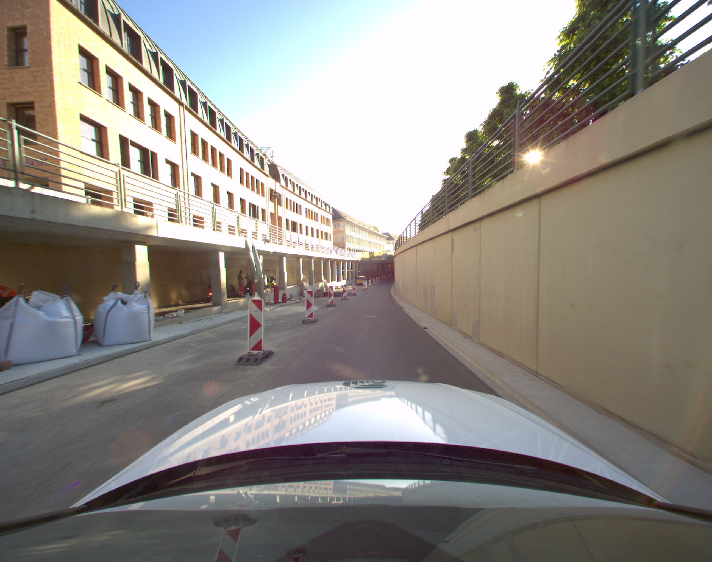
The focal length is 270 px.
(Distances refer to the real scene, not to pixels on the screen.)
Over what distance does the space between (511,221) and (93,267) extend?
14.0 metres

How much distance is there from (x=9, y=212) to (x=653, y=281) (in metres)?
8.86

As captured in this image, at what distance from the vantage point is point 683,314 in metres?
2.09

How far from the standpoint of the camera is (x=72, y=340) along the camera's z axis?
517 centimetres

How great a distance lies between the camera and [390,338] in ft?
22.7

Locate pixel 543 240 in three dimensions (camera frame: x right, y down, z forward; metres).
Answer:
(2.55, -0.54, 3.73)

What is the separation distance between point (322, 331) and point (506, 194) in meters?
5.91

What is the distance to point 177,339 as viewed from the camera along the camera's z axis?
6.85 m

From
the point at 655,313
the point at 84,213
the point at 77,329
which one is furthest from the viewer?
the point at 84,213

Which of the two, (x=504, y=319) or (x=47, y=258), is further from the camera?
(x=47, y=258)

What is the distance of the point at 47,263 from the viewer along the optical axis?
876cm

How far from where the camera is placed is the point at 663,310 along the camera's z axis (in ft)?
7.27

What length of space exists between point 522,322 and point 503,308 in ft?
2.05

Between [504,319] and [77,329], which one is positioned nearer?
[504,319]

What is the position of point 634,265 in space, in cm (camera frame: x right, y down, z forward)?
(253, -13, 247)

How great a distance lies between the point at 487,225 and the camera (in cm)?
540

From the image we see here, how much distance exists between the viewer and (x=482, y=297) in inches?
225

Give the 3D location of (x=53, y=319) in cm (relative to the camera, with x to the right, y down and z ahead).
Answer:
(-565, 72, 490)

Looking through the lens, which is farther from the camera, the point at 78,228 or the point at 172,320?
the point at 172,320

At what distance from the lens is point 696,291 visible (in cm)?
200

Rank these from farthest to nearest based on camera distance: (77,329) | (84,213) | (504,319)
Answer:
(84,213)
(77,329)
(504,319)

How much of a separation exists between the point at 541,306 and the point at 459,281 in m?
3.38

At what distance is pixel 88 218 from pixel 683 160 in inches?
363
